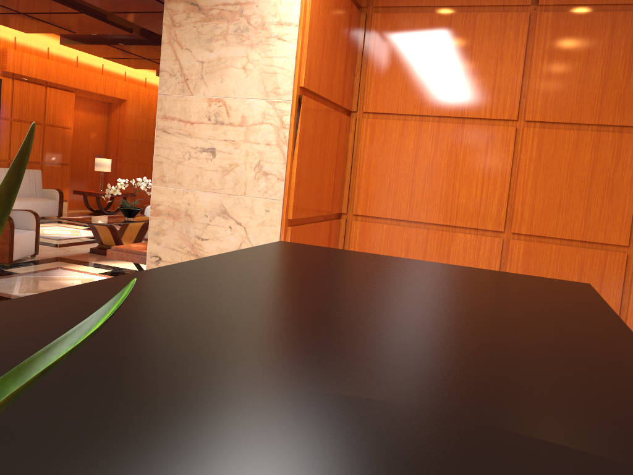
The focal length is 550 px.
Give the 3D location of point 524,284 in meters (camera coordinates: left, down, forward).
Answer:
(-0.54, 0.18, 1.41)

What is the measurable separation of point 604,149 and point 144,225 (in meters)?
6.22

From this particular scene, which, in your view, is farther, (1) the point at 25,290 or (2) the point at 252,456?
(1) the point at 25,290

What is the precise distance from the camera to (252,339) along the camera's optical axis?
749 mm

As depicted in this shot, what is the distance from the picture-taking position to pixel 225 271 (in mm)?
1211

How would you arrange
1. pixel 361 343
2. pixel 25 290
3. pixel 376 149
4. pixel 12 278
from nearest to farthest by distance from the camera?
1. pixel 361 343
2. pixel 376 149
3. pixel 25 290
4. pixel 12 278

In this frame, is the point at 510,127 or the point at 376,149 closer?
the point at 510,127

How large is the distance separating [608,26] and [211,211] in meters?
2.92

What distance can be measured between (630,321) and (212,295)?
3.62 m

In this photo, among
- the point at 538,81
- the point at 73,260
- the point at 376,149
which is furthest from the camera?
the point at 73,260

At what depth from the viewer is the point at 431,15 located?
406 centimetres

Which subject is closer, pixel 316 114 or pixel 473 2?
pixel 316 114

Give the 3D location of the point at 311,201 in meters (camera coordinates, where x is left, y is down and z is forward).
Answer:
(0.03, -0.09, 3.63)

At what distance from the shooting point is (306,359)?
688 millimetres

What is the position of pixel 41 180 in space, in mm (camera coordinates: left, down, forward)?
(5532, -708, 11003)

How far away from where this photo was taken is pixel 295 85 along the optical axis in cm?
325

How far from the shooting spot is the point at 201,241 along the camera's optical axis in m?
3.50

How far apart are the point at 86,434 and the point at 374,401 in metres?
0.28

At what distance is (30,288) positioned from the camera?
5.38 m

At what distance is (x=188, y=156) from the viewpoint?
11.5 feet

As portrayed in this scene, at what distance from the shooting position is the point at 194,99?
3.47 m

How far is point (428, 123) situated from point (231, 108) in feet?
5.03

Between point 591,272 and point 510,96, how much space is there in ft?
4.41
